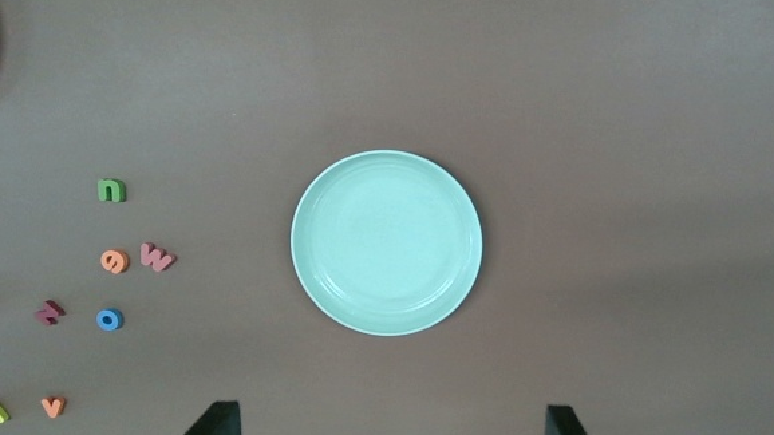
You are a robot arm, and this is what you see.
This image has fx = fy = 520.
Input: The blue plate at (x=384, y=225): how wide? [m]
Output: Roughly 0.198 m
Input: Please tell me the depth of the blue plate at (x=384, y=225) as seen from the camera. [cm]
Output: Roughly 55.4 cm
